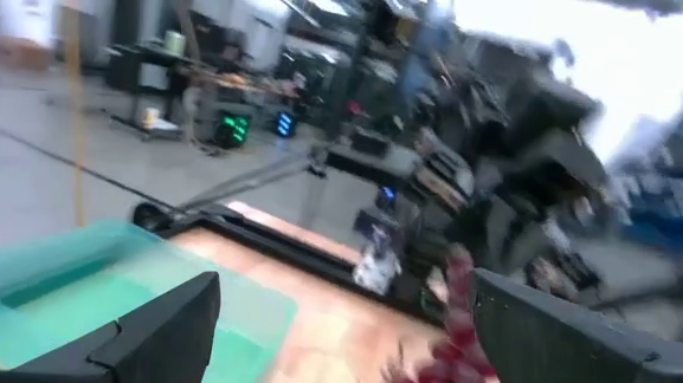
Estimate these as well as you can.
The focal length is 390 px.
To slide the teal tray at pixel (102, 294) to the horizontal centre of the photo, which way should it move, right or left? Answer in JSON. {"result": "right"}
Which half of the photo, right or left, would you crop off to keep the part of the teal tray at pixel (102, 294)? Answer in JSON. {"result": "right"}
